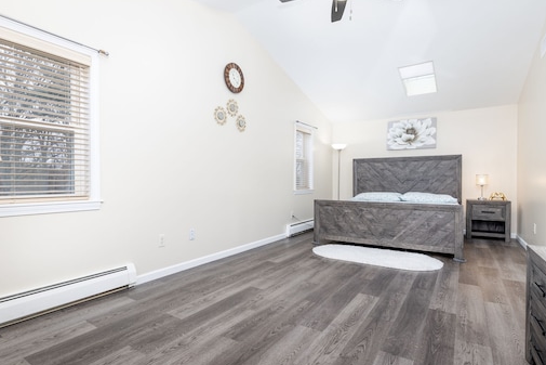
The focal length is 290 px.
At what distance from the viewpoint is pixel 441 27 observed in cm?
375

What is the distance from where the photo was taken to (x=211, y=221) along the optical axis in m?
3.55

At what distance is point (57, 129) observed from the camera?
7.55 feet

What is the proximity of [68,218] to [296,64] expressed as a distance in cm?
388

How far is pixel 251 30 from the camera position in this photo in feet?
13.8

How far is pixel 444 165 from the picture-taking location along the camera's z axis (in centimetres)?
541

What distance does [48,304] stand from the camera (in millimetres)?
2114

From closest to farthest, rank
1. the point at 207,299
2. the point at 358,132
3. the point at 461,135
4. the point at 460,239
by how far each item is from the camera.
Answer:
1. the point at 207,299
2. the point at 460,239
3. the point at 461,135
4. the point at 358,132

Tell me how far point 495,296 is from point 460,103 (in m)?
3.91

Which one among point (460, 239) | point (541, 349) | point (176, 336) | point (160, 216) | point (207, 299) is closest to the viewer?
point (541, 349)

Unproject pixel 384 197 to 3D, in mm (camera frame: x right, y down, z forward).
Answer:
(1732, 244, 4587)

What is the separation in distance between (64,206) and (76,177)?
276 mm

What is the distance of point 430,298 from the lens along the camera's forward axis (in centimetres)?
242

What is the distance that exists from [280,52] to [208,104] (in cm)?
173

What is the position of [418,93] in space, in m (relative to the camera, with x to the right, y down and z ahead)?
(2.55, -1.54, 5.24)

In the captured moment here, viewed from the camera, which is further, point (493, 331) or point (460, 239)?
point (460, 239)

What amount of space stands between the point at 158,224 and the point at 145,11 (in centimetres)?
209

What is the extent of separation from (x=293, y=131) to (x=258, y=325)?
3814 millimetres

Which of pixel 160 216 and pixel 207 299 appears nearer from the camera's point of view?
pixel 207 299

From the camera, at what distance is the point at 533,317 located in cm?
148

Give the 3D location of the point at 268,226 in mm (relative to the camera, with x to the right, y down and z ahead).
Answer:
(-71, 702, 4564)

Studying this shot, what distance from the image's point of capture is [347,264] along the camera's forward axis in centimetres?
338

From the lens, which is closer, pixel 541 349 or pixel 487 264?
pixel 541 349
